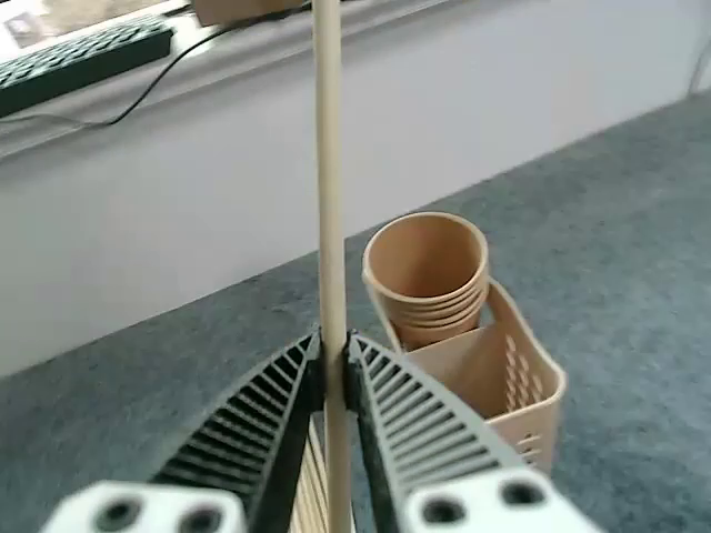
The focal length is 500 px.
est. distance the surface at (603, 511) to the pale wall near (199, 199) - 19.4 in
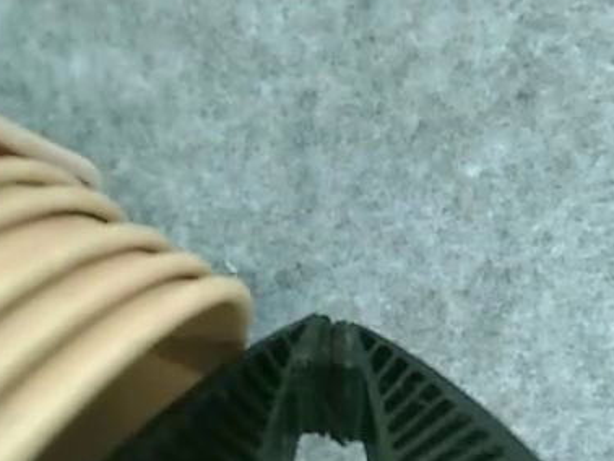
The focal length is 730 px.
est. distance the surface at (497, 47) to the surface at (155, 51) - 2.6 in
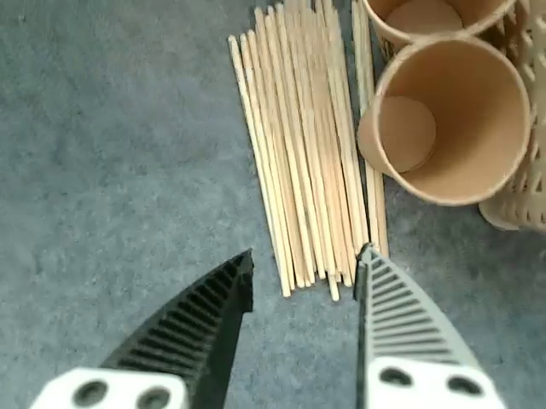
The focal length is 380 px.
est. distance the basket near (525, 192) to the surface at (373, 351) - 6.3 in
